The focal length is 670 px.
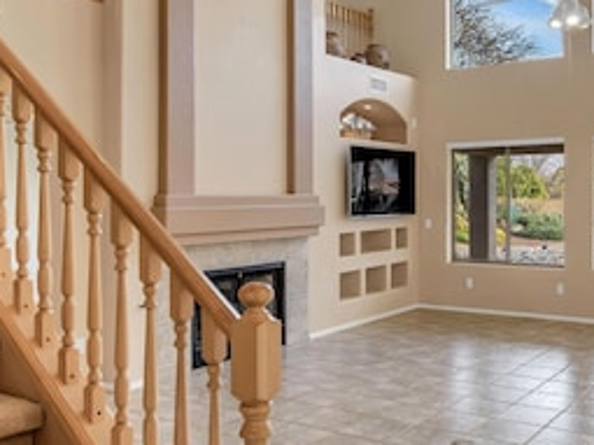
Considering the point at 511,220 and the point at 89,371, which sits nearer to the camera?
the point at 89,371

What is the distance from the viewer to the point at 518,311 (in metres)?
7.89

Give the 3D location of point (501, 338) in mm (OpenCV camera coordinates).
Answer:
(2136, 1191, 6719)

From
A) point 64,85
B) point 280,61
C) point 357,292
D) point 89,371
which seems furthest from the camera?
point 357,292

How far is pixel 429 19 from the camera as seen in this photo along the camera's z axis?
8.35m

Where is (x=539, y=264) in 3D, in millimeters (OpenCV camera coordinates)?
(2943, 500, 7763)

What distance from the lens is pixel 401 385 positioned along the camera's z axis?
206 inches

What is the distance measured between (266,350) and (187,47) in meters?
4.06

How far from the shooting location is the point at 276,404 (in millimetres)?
4897

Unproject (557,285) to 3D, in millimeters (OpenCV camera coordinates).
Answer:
(3099, 737, 7581)

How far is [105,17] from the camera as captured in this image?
16.8 ft

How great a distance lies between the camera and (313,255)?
7.17 m

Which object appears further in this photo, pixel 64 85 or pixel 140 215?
pixel 64 85

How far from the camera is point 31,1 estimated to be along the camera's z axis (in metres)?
4.73

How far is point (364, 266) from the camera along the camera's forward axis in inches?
310

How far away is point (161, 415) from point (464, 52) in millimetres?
5863

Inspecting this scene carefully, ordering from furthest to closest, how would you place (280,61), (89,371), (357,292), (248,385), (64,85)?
(357,292) > (280,61) > (64,85) > (89,371) > (248,385)

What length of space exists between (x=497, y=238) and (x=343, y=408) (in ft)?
14.0

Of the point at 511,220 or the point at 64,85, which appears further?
the point at 511,220

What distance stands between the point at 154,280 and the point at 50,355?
522 mm

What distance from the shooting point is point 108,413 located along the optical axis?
2189mm

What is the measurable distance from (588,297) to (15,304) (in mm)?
6601

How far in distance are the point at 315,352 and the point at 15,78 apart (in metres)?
4.61
